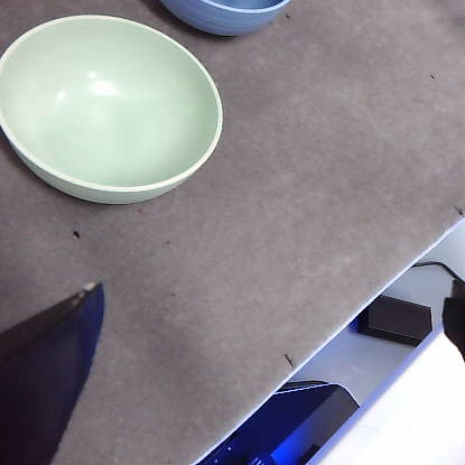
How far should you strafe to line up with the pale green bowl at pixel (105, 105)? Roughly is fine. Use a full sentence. Centering the tool tip on the pale green bowl at pixel (105, 105) calls for a sideways translation of 12 cm to the left.
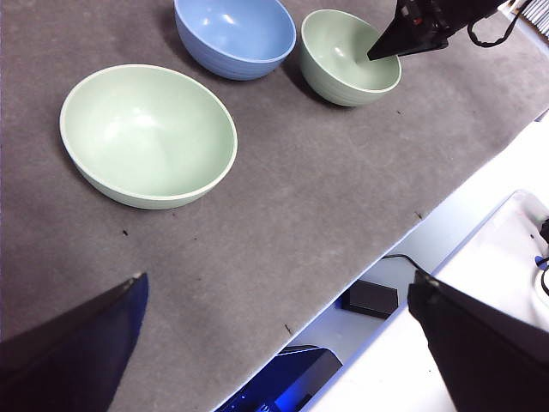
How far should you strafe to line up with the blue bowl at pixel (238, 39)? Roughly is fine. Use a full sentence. Centering the tool tip on the blue bowl at pixel (238, 39) calls for a sideways translation of 5 cm to the left.
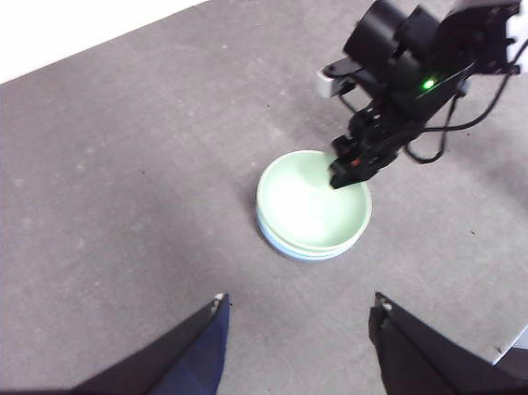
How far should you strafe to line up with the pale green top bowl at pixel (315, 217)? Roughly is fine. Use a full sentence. Centering the tool tip on the pale green top bowl at pixel (315, 217) calls for a sideways translation of 2 cm to the right.
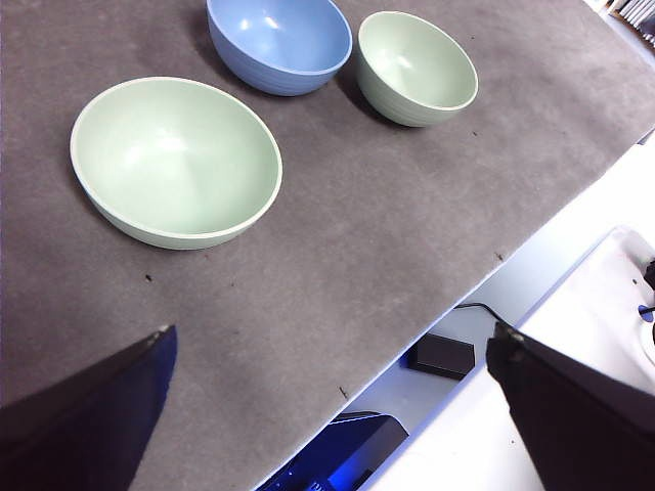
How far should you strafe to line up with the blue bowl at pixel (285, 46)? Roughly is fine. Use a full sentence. Centering the tool tip on the blue bowl at pixel (285, 46) calls for a sideways translation of 5 cm to the left.
